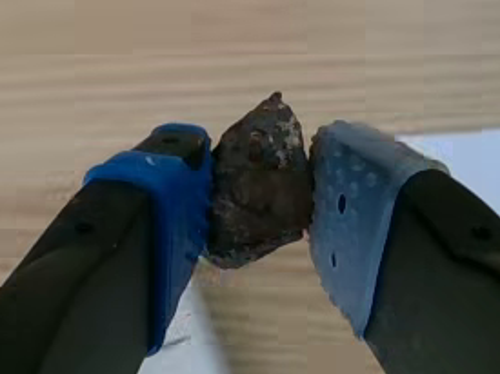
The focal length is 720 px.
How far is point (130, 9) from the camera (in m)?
0.20
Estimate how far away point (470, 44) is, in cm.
19.5
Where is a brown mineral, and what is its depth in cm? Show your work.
Location: (259, 182)
Edge pixels: (213, 177), (309, 184)
Apparent size = sqrt((309 - 213)^2 + (184 - 177)^2) = 96 px
True size: about 1.8 cm
Distance from the camera = focal length * true size / apparent size = 720 * 1.8 / 96 = 13.5 cm
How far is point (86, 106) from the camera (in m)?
0.21
